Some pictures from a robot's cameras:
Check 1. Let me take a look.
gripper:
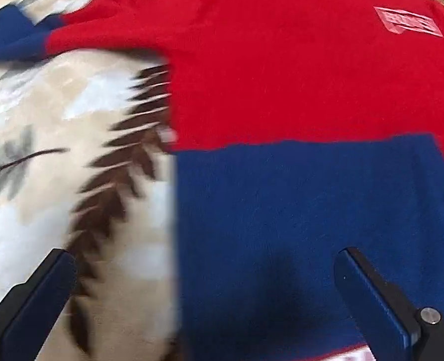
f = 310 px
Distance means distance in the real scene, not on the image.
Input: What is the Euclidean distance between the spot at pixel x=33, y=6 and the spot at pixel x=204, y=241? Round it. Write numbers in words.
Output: forty-one centimetres
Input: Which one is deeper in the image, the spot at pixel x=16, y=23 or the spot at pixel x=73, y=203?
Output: the spot at pixel x=16, y=23
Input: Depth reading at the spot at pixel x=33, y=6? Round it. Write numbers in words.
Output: thirty-three centimetres
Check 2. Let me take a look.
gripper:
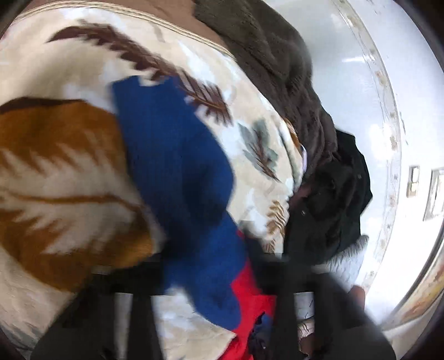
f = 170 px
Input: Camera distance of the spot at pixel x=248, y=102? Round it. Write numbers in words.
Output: twenty-six centimetres
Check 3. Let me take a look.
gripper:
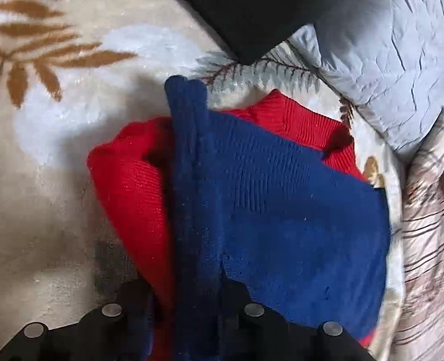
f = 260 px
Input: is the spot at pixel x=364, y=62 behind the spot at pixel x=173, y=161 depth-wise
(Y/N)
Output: Y
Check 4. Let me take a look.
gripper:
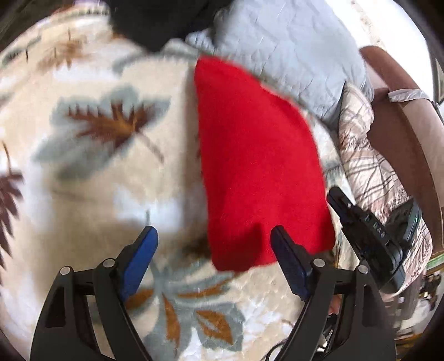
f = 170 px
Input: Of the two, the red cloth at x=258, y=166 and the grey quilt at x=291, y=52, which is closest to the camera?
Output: the red cloth
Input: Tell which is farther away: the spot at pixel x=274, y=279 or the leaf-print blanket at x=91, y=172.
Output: the spot at pixel x=274, y=279
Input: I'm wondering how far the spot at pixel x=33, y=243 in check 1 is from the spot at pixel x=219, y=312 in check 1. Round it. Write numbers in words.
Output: twelve centimetres
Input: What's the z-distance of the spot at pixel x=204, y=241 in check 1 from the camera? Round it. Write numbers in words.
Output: seventeen centimetres
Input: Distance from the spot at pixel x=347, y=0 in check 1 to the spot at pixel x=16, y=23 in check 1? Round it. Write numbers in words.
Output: forty centimetres
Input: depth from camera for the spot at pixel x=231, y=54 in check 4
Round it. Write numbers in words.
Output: twenty-eight centimetres
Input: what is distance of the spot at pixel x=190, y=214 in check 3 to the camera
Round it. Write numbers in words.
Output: ten centimetres
